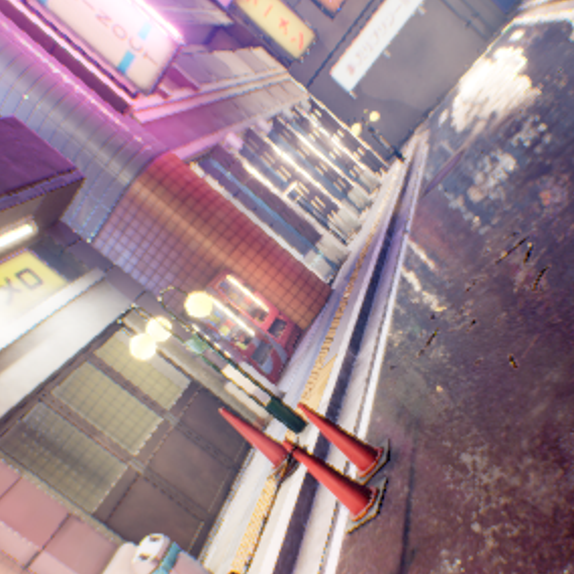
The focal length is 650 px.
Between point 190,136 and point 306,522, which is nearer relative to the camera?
point 306,522

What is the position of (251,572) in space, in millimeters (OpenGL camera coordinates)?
(-287, -2458, -5377)

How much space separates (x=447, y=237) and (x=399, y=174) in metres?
12.2

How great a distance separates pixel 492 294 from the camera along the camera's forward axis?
597cm

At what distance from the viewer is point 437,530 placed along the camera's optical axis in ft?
12.3

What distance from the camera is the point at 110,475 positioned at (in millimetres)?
10699

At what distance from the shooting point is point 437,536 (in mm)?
3699

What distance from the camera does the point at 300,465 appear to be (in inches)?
255

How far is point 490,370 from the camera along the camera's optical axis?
4763 mm

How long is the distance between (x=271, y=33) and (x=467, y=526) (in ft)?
83.0

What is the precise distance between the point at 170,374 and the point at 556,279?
6.06 meters

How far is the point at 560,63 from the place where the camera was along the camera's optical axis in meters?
11.7

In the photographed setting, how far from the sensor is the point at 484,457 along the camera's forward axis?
390 cm

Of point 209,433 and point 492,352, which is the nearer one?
point 492,352

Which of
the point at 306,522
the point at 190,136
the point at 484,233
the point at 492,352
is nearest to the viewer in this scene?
the point at 492,352

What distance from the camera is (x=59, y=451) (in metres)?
10.7

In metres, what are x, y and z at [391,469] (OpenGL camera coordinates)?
(0.84, -1.47, -5.01)

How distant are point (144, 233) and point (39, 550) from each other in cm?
837

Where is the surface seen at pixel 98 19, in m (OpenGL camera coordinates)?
(-3.78, 5.39, -13.99)

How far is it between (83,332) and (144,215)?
5447mm

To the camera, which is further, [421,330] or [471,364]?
[421,330]

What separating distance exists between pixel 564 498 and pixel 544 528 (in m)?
0.18

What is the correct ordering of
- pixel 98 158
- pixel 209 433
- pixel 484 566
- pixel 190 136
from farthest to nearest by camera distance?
pixel 190 136
pixel 98 158
pixel 209 433
pixel 484 566
